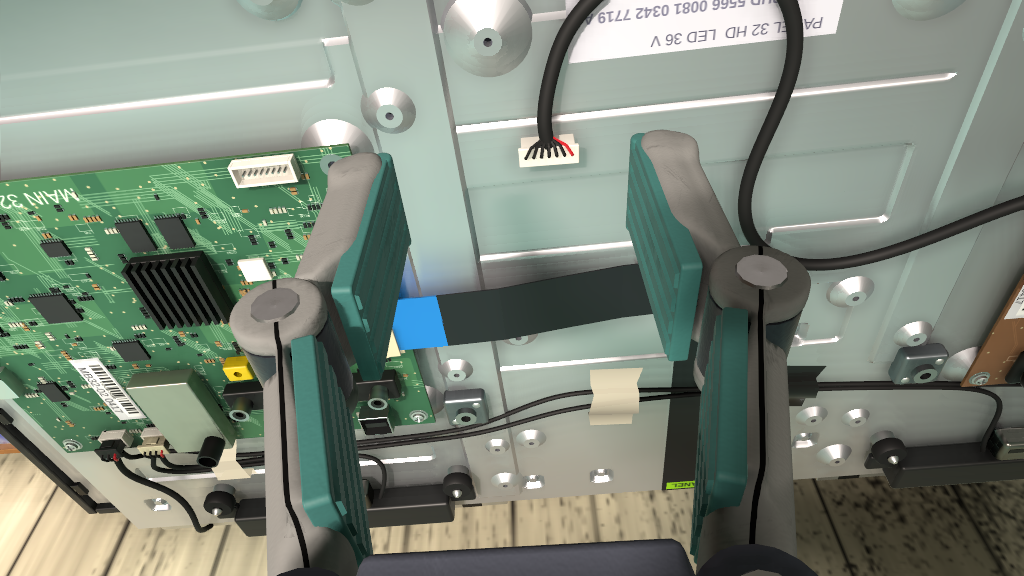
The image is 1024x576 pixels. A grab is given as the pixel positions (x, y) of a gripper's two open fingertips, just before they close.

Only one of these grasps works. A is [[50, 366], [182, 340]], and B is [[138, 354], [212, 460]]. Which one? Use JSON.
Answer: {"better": "B", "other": "misses"}

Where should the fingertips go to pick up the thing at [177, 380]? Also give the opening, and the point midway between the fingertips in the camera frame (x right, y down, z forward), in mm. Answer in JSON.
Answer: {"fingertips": [[105, 394], [260, 440]], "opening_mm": 69, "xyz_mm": [-151, 60, 298]}

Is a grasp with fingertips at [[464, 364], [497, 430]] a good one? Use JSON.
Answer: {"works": true}

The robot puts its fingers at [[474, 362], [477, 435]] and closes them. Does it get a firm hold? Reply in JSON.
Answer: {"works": true}

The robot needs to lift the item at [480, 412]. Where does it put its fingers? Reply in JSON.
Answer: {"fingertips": [[462, 374], [476, 426]]}

